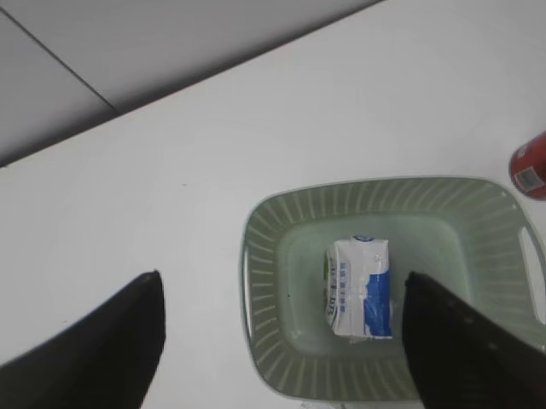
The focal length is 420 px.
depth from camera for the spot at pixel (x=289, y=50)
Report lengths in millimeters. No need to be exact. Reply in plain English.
The camera is 457mm from the spot at pixel (x=289, y=50).
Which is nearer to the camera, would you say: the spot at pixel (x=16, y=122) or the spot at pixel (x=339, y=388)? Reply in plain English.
The spot at pixel (x=339, y=388) is nearer.
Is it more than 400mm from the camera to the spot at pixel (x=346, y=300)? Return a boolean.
false
